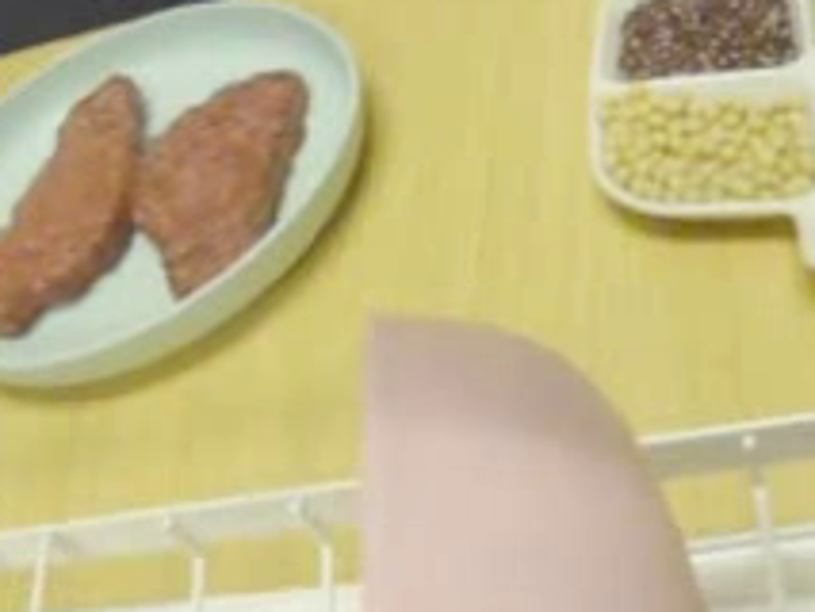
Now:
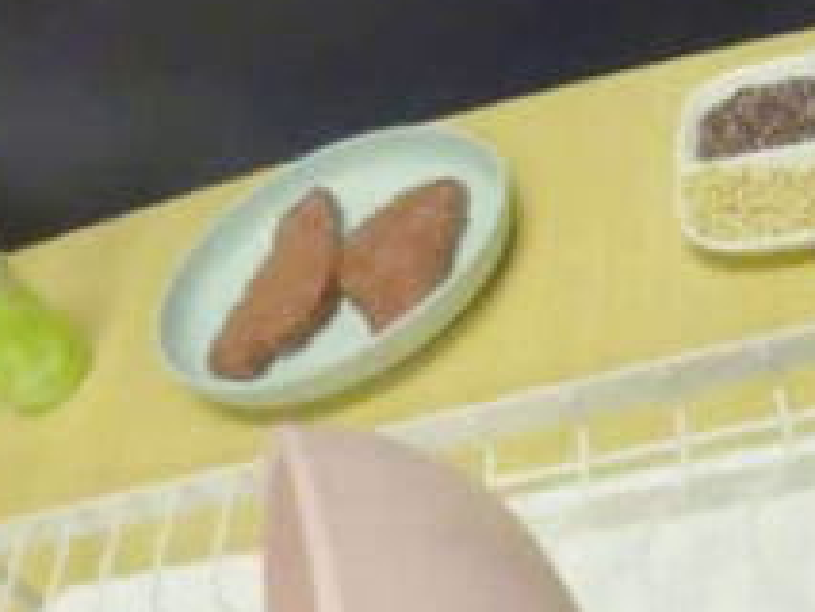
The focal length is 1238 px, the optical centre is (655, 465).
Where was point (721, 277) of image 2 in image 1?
[645, 248]
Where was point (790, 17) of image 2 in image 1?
out of view
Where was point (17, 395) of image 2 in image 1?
out of view
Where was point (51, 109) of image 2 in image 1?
out of view
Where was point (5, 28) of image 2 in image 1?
out of view
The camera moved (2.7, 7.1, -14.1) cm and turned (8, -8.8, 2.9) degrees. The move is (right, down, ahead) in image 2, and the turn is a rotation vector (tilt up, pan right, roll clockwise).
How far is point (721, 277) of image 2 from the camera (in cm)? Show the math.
Same point in image 1: (645, 248)
Lens distortion: too large to triangulate
Estimated depth ≈ 56.4 cm
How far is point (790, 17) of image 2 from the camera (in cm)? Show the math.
Same point in image 1: out of view, so can't triangulate
Estimated depth ≈ 72.8 cm
